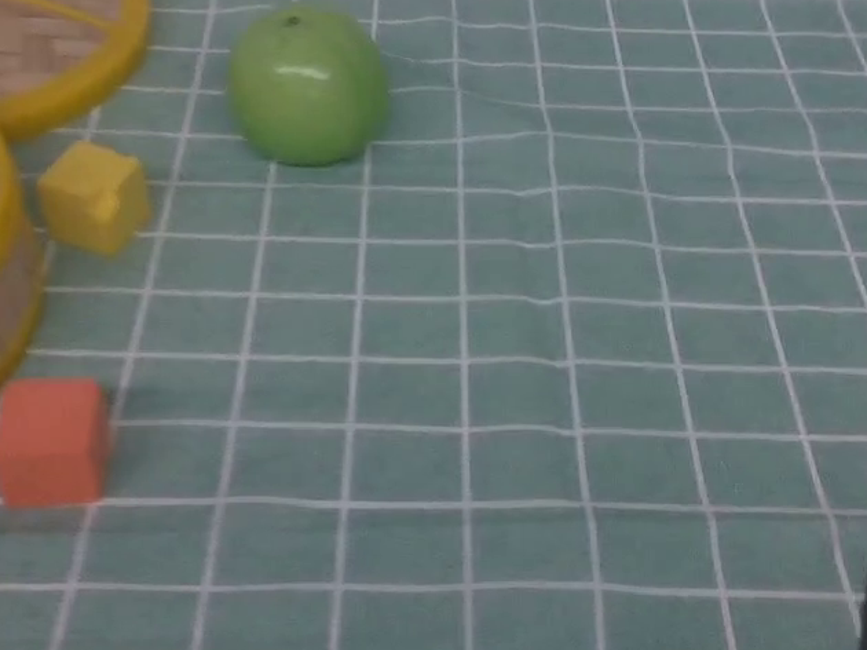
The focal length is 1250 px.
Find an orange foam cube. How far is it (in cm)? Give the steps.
Location: (54, 439)
Opposite edges: (50, 379), (50, 506)
Size in pixels = 506 - 379 = 127 px
Actual size ≈ 4.8 cm
Depth = focal length × actual size / size in pixels = 1250 × 4.8 / 127 = 47.2 cm
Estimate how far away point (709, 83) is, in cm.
68.4
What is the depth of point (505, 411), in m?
0.521
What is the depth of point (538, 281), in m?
0.575
